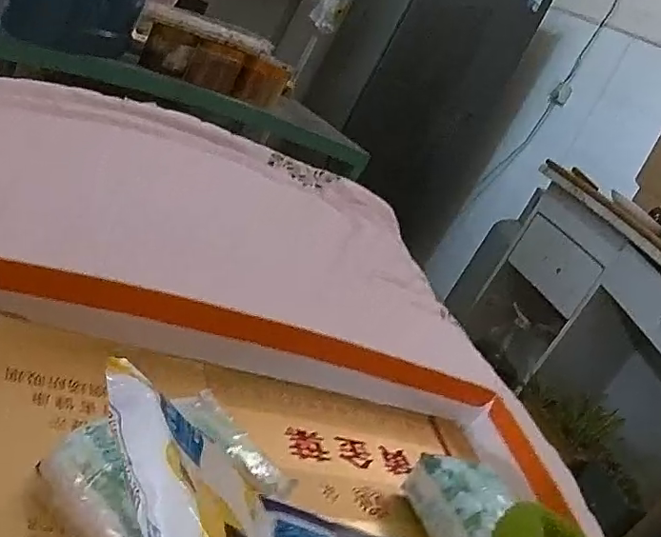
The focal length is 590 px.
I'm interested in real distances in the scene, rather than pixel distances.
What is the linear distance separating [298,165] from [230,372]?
468mm

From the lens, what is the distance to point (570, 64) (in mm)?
2291

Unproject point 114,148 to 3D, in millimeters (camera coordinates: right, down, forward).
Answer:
(-191, -120, 512)

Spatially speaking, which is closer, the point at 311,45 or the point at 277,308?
the point at 277,308

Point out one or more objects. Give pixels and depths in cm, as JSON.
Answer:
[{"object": "orange-rimmed box", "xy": [216, 317], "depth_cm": 26.2}]

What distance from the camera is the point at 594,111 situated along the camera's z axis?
7.088ft

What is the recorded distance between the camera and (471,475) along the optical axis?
25.2 cm

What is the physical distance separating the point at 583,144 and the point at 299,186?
1893 mm

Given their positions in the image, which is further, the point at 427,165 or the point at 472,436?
the point at 427,165

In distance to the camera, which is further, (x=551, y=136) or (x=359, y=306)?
(x=551, y=136)

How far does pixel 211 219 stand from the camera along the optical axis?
46.4cm

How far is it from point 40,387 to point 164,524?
5.04 inches

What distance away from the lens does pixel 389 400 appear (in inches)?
12.76

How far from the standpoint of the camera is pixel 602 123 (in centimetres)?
212.0

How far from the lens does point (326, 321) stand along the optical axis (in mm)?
403

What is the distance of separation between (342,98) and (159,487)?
2.282m

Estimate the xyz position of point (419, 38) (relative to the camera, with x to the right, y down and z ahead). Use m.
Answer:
(0.373, -0.909, 2.152)

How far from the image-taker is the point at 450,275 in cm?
262.5
